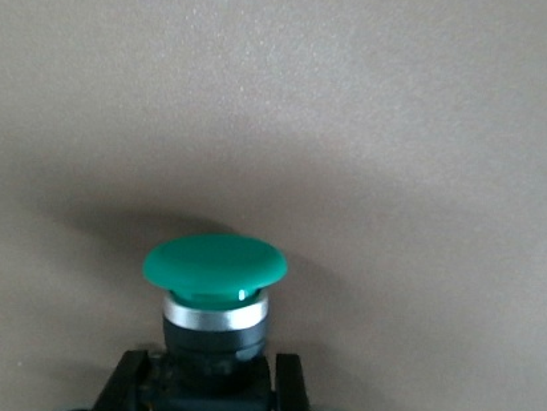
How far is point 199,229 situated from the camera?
0.159 meters

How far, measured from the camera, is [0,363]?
0.531 feet

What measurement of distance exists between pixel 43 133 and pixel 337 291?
103 millimetres

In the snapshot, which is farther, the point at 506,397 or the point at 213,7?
the point at 506,397

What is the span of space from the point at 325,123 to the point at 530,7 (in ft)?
0.227

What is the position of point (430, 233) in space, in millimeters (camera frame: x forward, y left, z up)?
(162, -49, -9)

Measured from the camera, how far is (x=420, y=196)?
0.526 ft

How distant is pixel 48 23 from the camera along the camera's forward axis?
149 mm

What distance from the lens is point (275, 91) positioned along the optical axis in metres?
0.154

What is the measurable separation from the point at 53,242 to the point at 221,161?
0.191 feet

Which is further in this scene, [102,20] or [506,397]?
[506,397]

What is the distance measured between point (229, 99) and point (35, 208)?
6.9cm

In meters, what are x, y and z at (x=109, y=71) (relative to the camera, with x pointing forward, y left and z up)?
(0.151, 0.049, 0.040)

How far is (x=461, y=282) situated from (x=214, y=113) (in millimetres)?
93

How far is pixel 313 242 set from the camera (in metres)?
0.161

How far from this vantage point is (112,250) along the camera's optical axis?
0.520ft

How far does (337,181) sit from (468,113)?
0.044m

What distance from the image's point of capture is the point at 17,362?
0.162 meters

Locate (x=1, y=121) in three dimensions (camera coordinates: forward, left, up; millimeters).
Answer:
(152, 83, 26)

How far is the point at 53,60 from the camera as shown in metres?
0.150
